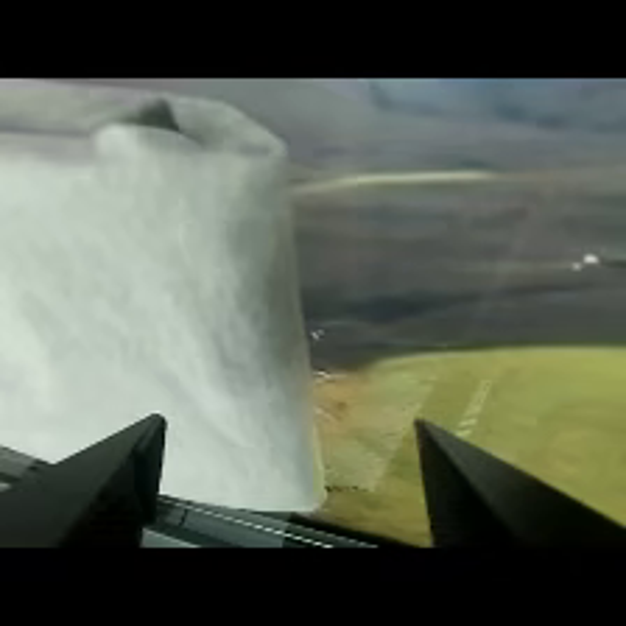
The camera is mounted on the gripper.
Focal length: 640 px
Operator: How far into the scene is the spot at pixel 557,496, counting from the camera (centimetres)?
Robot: About 11.9 cm.
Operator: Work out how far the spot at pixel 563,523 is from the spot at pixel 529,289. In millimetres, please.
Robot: Straight line: 105 mm.
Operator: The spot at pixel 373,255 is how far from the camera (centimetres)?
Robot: Approximately 21.8 cm.
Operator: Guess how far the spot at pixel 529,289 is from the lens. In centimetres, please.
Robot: About 19.6 cm from the camera.
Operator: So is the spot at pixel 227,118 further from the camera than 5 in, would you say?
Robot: Yes
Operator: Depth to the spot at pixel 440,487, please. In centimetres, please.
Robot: Close to 14.8 cm.
